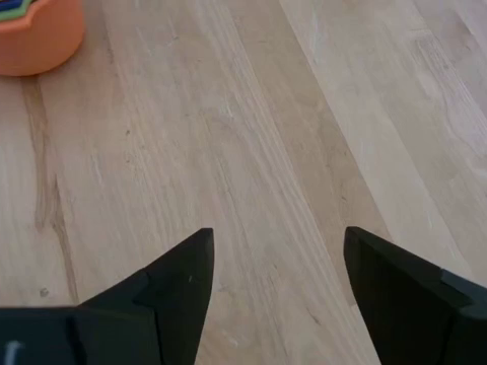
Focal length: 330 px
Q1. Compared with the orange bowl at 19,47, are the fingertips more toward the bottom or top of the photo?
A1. bottom

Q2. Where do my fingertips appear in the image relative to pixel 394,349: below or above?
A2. above

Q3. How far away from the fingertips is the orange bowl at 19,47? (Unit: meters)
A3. 0.166 meters

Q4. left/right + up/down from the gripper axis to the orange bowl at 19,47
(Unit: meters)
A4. left by 0.128 meters, then up by 0.063 meters

